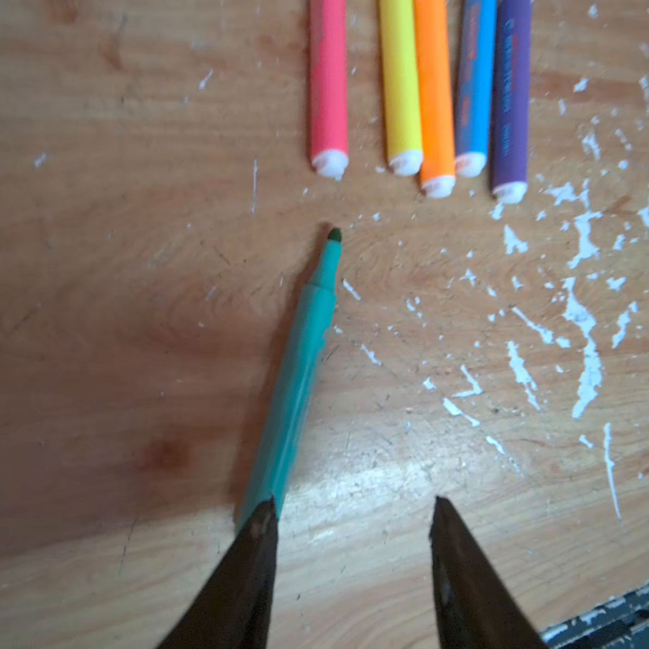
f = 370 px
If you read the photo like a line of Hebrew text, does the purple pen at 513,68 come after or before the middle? before
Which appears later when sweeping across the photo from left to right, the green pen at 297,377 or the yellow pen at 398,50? the yellow pen
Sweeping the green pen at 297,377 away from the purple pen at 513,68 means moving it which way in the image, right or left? left
